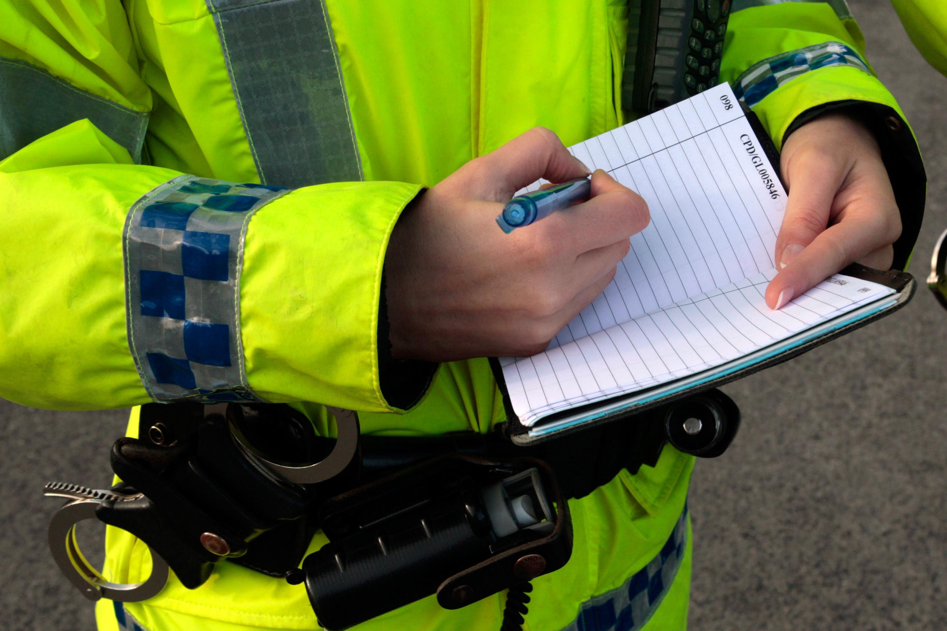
**Question:** Tell me how wide the pen @ [543, 203] is. A rough figure will do.
**Answer:** about 11 millimetres

**Question:** Compute the depth of the pen @ [543, 203] in camera coordinates. A rough figure will do.
**Answer:** about 406 millimetres

